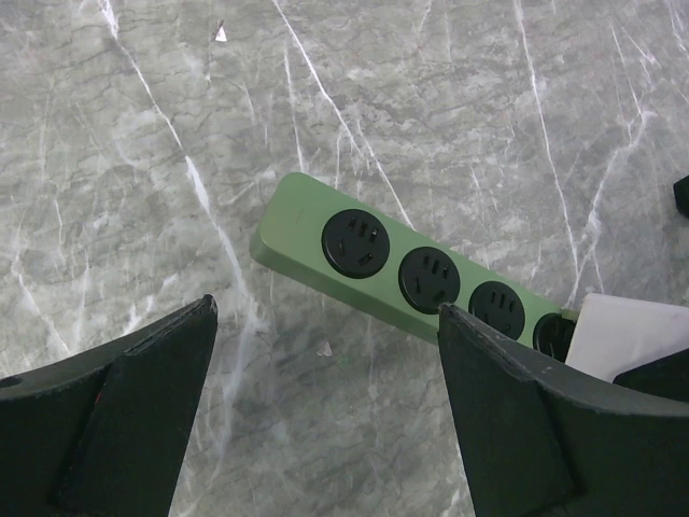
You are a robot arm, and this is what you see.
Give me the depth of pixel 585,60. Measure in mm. 364 millimeters
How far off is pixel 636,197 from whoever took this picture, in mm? 342 millimeters
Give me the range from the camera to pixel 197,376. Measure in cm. 13.2 centimeters
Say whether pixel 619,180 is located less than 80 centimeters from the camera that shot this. yes
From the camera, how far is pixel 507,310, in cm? 23.6 centimeters
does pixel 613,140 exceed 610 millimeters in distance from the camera no
